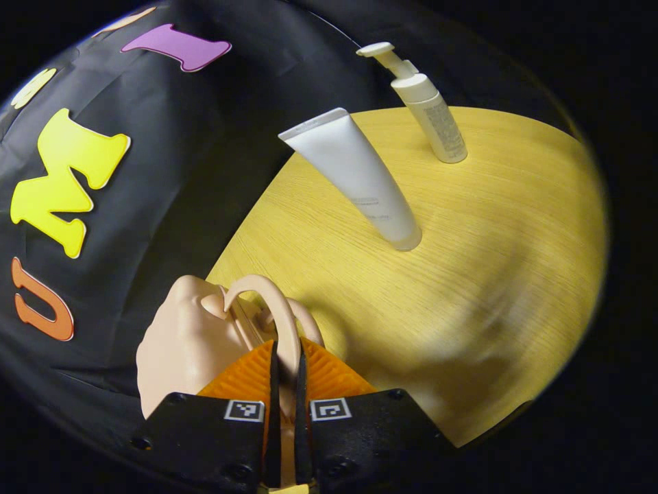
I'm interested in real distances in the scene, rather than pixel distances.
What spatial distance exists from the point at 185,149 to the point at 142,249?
0.305 meters

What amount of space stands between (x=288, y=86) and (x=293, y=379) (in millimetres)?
686

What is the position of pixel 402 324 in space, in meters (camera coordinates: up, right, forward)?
(-0.080, 0.072, 0.185)

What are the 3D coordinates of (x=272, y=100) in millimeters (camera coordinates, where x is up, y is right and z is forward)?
(442, -126, 438)

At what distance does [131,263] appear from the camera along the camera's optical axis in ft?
1.270

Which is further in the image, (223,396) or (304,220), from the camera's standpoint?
(304,220)

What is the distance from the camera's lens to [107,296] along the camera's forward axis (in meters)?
0.355

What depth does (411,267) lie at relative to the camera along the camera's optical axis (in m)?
0.209

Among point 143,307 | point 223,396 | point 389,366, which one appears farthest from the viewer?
point 143,307

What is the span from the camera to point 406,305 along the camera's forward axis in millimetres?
193

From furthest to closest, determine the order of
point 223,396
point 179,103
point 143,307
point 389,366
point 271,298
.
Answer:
point 143,307 → point 179,103 → point 389,366 → point 271,298 → point 223,396

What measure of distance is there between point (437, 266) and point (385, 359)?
110mm

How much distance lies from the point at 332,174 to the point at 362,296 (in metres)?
0.148

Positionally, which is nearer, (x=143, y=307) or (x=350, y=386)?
(x=350, y=386)

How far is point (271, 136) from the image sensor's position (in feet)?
1.589

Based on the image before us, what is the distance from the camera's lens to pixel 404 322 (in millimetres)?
185

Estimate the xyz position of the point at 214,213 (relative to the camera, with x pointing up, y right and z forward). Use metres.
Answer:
(0.099, -0.283, 0.485)

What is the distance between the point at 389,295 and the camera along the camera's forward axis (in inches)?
8.20

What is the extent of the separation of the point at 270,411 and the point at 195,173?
53.4 cm

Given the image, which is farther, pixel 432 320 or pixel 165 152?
pixel 165 152

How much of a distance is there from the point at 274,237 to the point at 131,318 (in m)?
0.554

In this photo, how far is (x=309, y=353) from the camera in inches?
4.55

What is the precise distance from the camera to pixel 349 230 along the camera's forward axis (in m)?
0.285
